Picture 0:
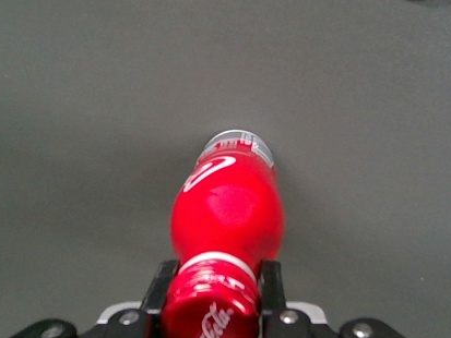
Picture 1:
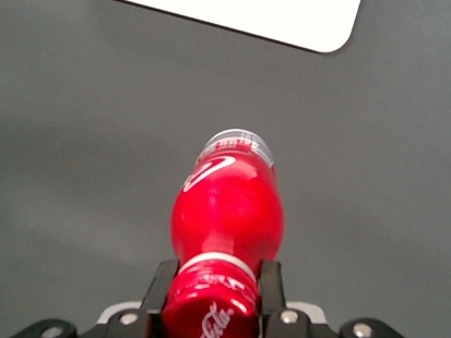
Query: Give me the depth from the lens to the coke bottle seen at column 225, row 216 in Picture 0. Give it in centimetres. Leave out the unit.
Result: 15.6
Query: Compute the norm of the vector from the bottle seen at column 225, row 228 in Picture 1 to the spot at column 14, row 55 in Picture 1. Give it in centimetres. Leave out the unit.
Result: 54.2
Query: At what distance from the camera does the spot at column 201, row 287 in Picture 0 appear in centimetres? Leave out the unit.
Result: 11.8
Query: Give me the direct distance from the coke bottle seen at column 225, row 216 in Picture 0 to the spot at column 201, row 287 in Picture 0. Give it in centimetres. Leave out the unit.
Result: 4.1
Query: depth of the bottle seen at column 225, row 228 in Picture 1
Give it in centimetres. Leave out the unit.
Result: 15.9
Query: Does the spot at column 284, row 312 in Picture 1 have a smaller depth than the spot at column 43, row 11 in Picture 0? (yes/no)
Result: Yes
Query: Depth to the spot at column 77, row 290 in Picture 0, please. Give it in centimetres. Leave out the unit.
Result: 32.1
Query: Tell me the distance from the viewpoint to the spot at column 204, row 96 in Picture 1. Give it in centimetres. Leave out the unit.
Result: 57.9
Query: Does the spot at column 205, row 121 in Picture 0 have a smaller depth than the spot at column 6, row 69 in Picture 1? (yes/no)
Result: Yes
